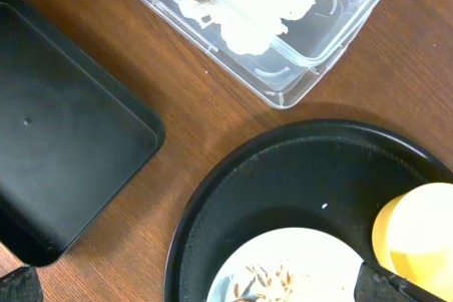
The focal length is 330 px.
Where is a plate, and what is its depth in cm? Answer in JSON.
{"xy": [317, 256], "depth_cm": 34.6}
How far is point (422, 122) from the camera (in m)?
0.387
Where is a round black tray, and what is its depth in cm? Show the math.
Location: (315, 175)
Endpoints: (165, 273), (420, 148)
Size in pixels = √((420 − 165)² + (273 − 148)²) = 284 px
Physical size ≈ 31.1 cm
Depth = focal length × physical size / size in pixels = 330 × 31.1 / 284 = 36.1 cm
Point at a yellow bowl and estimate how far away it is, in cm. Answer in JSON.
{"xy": [437, 237], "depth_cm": 35.3}
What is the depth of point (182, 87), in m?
0.370
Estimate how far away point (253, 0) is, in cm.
35.5
